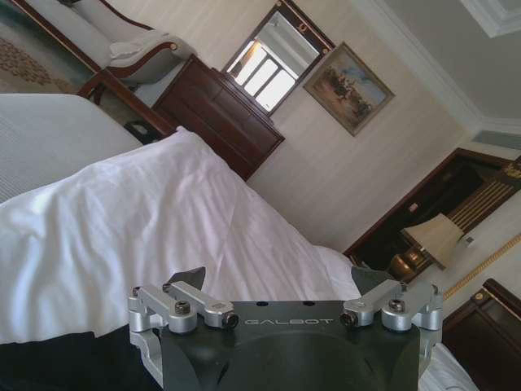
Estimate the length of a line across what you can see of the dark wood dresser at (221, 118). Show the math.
Actual span ~ 114.5 cm
Edge pixels: (173, 81), (269, 155)
Apparent span = sqrt((269 - 173)**2 + (155 - 81)**2) = 121 px
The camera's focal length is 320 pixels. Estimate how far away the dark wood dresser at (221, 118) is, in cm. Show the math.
Depth = focal length * actual span / apparent span = 320 * 114.5 / 121 = 302.8 cm
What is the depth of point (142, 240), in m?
0.68
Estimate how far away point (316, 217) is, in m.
3.87
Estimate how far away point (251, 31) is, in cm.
326.4
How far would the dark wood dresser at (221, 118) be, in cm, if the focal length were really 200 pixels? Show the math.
Depth = focal length * actual span / apparent span = 200 * 114.5 / 121 = 189.3 cm
